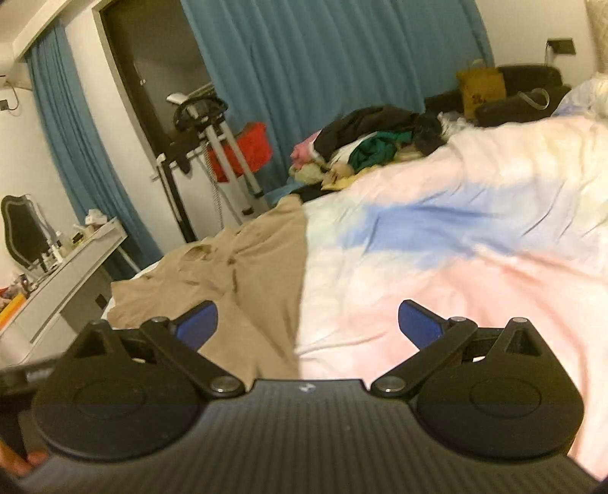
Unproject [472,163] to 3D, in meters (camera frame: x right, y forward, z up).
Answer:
(0.324, 0.483, 0.149)

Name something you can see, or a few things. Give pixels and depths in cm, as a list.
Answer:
- pastel duvet (456, 266): 31.7 cm
- dresser (76, 266): 110.7 cm

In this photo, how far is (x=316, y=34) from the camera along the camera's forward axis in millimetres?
1277

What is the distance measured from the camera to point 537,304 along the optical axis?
213 millimetres

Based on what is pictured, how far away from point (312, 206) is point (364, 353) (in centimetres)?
40.4

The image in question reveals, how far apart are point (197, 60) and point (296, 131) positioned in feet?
2.906

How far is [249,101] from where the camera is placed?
1.420m

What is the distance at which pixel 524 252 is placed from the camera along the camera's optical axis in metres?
0.276

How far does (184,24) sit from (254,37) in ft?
2.056

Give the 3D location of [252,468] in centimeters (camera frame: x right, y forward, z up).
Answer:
(-1.1, 4.0, -4.4)

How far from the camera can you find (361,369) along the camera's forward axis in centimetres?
25.6

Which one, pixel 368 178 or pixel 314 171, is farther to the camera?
pixel 314 171

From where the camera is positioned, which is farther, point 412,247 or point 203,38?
point 203,38

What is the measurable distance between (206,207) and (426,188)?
1557 mm

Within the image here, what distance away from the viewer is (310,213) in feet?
1.974

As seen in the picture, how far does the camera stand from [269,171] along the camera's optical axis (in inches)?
60.98

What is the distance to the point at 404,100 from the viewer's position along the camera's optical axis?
57.98 inches

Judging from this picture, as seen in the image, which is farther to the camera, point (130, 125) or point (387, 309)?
point (130, 125)
